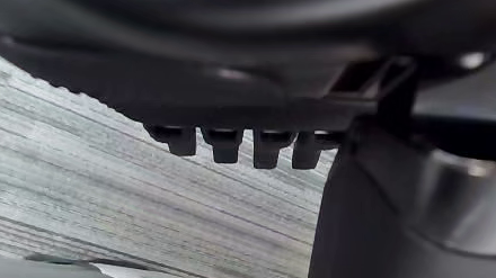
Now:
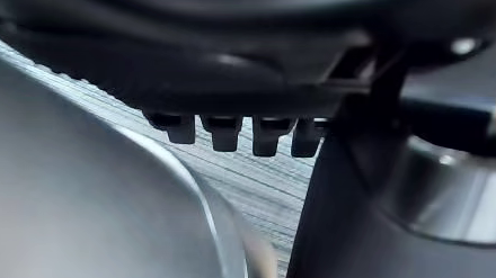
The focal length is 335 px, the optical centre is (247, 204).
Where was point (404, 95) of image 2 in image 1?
moved
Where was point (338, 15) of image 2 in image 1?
on the gripper
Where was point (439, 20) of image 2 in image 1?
on the gripper
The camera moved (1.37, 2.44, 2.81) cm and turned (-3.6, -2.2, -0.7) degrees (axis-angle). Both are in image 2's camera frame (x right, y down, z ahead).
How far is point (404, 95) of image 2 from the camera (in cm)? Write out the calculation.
In image 1: it moved, so can't triangulate
Estimated depth ≈ 5.0 cm
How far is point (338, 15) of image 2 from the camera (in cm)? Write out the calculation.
In image 1: it moves with the camera, so can't triangulate
Estimated depth ≈ 4.2 cm
